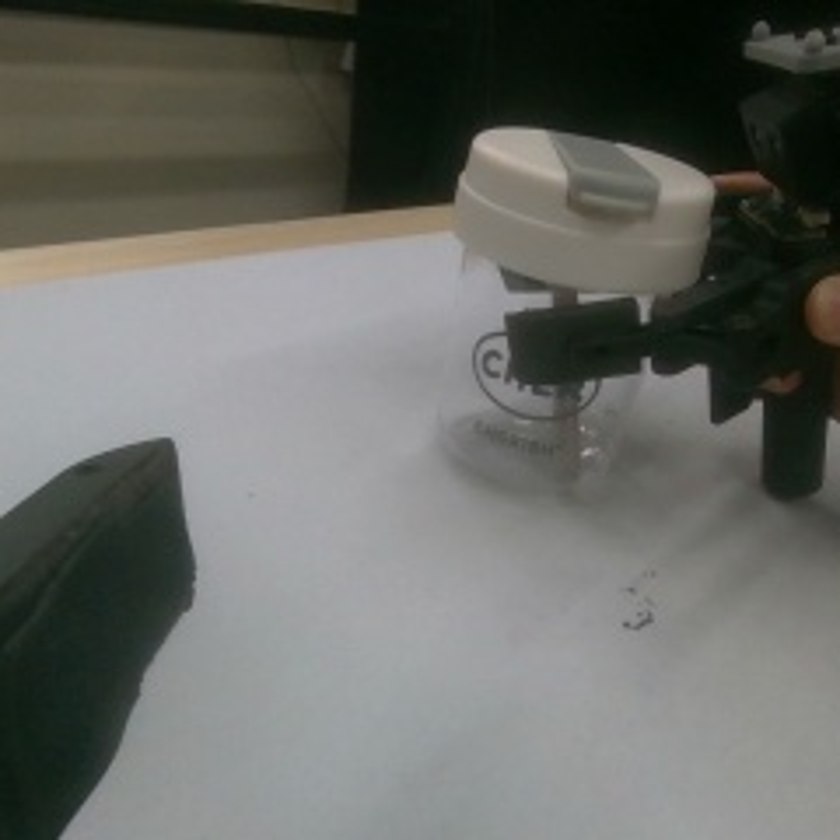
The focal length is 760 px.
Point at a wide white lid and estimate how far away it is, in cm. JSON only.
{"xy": [565, 215], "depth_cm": 21.3}
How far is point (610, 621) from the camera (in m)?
0.230
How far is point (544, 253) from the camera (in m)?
0.219
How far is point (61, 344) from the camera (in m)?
0.317
